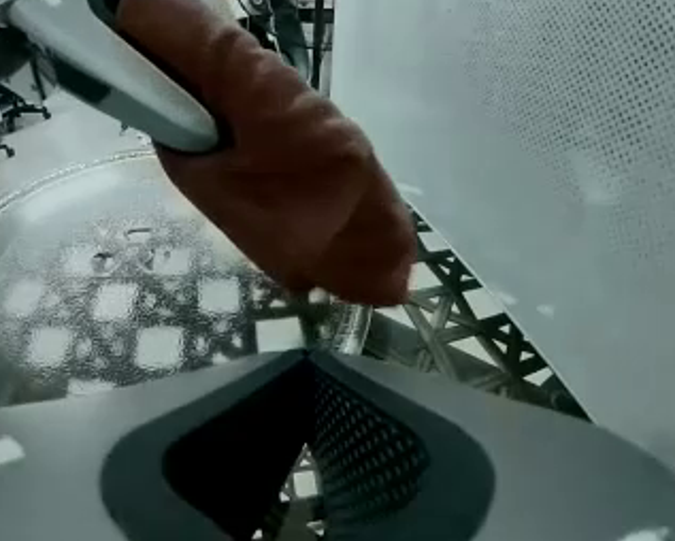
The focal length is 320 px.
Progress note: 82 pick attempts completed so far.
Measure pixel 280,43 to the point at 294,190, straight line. About 197.1 cm
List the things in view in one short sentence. There is a reddish-brown object, a clear round plate-like item, a white dotted panel, a lattice-patterned surface and grey gripper jaws.
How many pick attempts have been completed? 82 pick attempts
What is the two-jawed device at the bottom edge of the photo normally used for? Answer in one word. Gripping
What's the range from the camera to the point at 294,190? About 12.8 cm
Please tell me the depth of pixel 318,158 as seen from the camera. About 12.1 cm
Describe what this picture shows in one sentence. A close-up view past grey gripper jaws shows a wrinkled reddish-brown object above a clear round item on a lattice surface, with a white dotted panel to the right.
